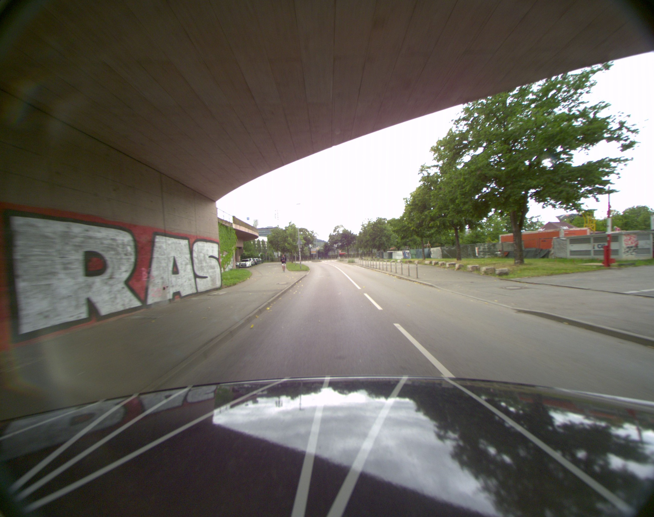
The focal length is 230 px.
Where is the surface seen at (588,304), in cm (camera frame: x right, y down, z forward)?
(699, 117, 617)

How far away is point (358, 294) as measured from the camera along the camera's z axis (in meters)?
9.90

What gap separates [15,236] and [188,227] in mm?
5236

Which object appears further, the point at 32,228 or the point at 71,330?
the point at 71,330

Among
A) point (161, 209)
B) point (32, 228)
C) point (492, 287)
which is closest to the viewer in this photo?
point (32, 228)

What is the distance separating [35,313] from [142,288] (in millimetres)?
2472

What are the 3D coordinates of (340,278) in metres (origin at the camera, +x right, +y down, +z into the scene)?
(0.92, 1.30, 16.86)

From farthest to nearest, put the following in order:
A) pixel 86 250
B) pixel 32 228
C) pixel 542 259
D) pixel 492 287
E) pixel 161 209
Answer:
1. pixel 542 259
2. pixel 492 287
3. pixel 161 209
4. pixel 86 250
5. pixel 32 228

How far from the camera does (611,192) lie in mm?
10648

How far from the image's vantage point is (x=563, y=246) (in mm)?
18274

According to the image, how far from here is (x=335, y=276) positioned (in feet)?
64.1

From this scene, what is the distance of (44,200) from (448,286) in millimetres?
13237

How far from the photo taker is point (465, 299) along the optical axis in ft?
27.2

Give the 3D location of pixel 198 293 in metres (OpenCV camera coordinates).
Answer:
(-5.49, 1.38, 9.73)

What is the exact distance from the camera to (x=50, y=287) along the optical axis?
4544 millimetres

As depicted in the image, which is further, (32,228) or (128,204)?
(128,204)

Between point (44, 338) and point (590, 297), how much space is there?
13438mm

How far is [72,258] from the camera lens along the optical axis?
196 inches

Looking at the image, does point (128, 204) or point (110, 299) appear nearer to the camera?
point (110, 299)

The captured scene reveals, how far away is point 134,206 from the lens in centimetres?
669

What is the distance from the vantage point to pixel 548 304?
662 centimetres

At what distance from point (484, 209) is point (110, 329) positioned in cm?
2073

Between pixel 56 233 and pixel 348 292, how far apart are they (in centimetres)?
896
